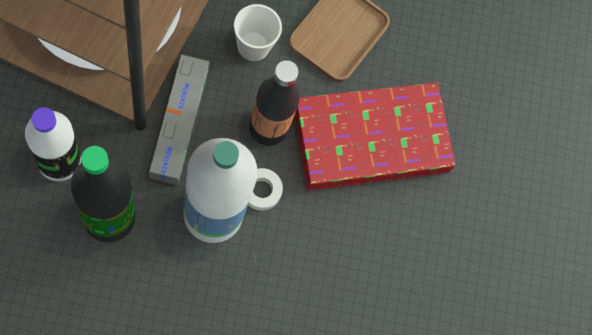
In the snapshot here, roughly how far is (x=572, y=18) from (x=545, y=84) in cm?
13.4

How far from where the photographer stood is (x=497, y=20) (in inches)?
61.12

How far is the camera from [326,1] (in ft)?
4.98

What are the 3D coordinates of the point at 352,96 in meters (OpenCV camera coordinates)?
(0.087, -0.109, 1.436)

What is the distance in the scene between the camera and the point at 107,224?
125.1 centimetres

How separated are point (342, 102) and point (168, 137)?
27.0 cm

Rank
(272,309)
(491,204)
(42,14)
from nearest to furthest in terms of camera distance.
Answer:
(42,14), (272,309), (491,204)

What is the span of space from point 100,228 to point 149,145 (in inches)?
7.33

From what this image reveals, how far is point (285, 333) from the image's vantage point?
4.463ft

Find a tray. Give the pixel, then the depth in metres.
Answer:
[338, 35], 1.502 metres

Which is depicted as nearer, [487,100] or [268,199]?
[268,199]

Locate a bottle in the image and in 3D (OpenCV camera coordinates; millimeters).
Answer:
(275, 105), at (-28, -85, 1289)

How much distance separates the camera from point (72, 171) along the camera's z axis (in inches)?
53.57

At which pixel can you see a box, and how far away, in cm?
[373,136], 142.2 cm

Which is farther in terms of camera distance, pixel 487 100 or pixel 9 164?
pixel 487 100

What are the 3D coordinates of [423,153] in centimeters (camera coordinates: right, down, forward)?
(19.4, -2.2, 142.5)

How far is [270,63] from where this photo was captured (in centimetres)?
147.6

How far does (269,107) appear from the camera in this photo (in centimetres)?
129.7

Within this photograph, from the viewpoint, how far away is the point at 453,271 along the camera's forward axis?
142.1cm

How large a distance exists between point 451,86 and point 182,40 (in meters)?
0.44
